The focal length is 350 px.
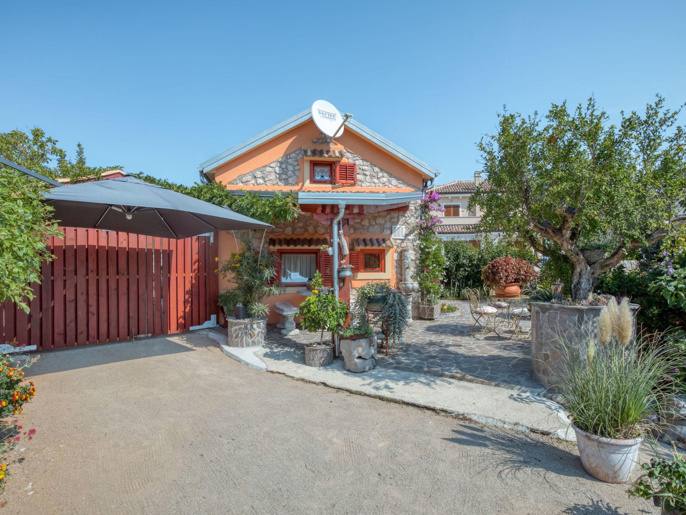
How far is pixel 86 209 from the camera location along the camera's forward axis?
228 inches

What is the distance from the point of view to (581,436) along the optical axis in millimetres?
2955

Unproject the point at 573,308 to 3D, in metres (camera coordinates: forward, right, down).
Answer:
(4.30, 2.82, 0.63)

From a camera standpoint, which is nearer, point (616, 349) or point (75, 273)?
point (616, 349)

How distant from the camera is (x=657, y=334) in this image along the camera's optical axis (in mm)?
4230

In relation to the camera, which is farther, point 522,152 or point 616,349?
point 522,152

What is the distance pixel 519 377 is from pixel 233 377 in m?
4.19

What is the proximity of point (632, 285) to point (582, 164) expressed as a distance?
6.58ft

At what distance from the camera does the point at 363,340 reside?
5.50 meters

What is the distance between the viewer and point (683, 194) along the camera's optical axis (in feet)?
13.3

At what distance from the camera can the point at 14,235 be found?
8.71 feet

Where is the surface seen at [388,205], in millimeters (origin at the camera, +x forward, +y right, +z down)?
(7527, 972, -1123)

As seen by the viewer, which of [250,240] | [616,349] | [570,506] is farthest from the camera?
[250,240]

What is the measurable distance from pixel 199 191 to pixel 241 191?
0.91 meters

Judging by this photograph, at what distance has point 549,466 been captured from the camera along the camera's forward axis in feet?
10.1

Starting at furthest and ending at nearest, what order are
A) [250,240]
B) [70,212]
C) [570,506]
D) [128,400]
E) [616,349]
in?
[250,240] → [70,212] → [128,400] → [616,349] → [570,506]

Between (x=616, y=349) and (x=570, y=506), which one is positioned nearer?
(x=570, y=506)

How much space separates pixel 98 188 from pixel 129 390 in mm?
2801

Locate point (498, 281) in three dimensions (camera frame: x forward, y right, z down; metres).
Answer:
(11.20, 4.97, 0.76)

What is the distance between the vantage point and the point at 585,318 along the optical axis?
13.9ft

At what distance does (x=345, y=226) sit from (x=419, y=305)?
4146 millimetres

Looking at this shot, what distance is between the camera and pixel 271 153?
9461 mm

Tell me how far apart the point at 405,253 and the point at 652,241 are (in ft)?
20.4
